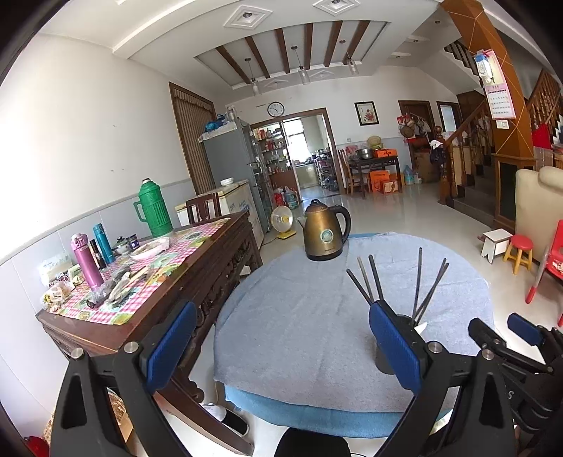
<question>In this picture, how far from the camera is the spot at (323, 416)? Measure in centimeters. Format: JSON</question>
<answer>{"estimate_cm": 29}</answer>
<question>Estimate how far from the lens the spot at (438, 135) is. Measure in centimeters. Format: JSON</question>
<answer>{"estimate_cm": 232}</answer>
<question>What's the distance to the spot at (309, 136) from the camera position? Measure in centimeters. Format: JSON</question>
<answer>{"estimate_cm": 458}</answer>
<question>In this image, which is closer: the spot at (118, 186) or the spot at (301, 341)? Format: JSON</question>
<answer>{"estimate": "spot at (301, 341)"}</answer>
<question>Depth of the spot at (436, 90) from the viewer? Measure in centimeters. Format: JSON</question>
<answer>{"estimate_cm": 336}</answer>
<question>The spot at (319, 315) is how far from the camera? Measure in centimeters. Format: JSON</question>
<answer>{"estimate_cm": 57}</answer>
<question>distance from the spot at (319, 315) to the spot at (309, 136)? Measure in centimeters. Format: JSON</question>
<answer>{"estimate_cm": 484}</answer>
